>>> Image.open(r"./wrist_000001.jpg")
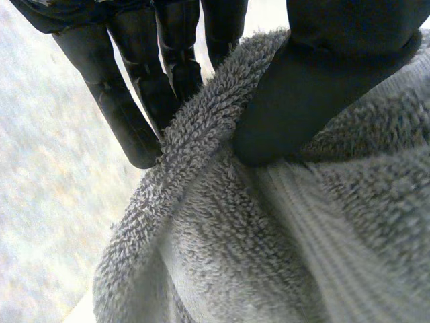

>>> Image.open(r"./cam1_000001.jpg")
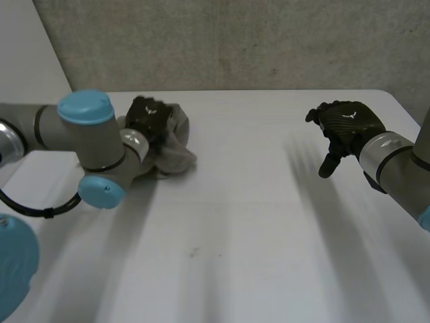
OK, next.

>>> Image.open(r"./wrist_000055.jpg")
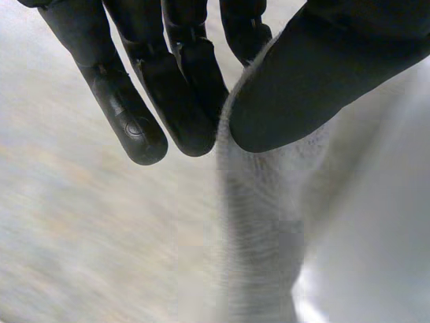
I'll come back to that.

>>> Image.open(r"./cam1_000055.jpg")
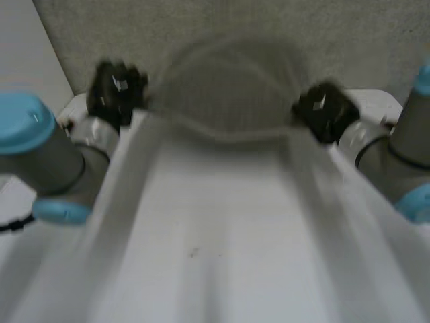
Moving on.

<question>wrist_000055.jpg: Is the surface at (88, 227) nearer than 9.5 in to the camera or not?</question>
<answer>no</answer>
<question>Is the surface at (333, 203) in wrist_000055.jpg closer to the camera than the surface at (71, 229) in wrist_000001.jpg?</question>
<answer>no</answer>
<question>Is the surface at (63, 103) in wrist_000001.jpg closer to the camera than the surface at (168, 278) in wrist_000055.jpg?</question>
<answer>yes</answer>
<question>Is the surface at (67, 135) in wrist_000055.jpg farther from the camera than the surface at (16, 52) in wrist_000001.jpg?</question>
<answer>yes</answer>
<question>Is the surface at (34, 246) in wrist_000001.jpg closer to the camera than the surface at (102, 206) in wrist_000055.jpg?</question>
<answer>yes</answer>
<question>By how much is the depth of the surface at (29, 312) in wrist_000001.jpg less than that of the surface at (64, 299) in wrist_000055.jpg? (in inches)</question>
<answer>3.2 in</answer>
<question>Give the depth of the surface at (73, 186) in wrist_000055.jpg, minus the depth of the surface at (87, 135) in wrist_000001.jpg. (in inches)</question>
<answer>3.4 in</answer>
